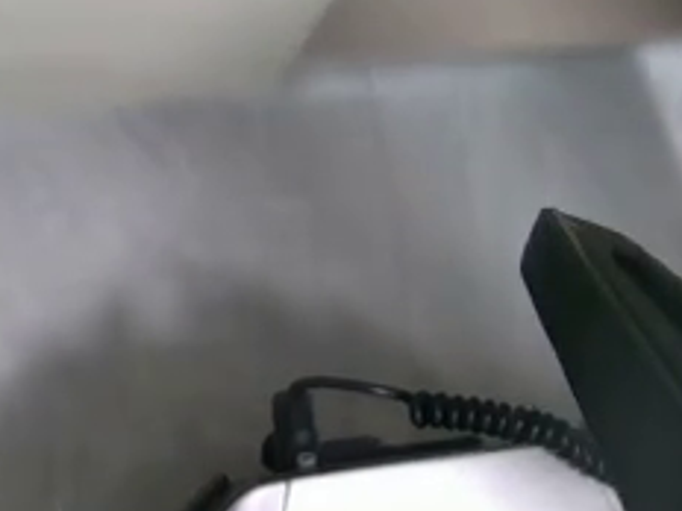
1. Find how much deeper the point at <74, 336> is than the point at <354, 415> in this image. [centimetres] Answer in a sentence.
The point at <74, 336> sits deeper in the scene than the point at <354, 415>, by 16.1 centimetres.
2. How far back from the lens is the point at <304, 397>? [centimetres] Answer in a sentence.
The camera sees the point at <304, 397> at a depth of 59.9 centimetres.
3. Does the point at <392, 453> or the point at <418, 116> sit farther from the camera? Answer in a sentence.
Looking at the point at <392, 453> and the point at <418, 116>, the one further back is the point at <418, 116>.
